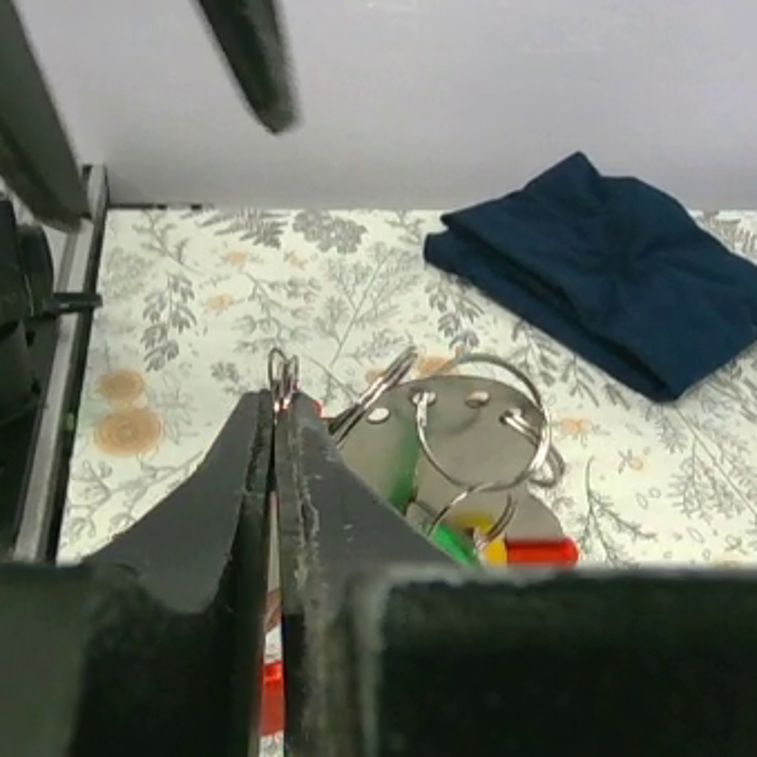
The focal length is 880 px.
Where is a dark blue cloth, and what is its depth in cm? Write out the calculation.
Position in the image: (583, 253)
Edge pixels: (501, 199), (742, 349)
Size in the image = sqrt((742 - 501)^2 + (349 - 199)^2) = 284 px
Actual size: about 20.5 cm
Depth = focal length * actual size / size in the image = 880 * 20.5 / 284 = 63.5 cm
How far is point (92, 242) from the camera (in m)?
0.676
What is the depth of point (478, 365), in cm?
57.6
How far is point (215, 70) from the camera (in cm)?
72.2
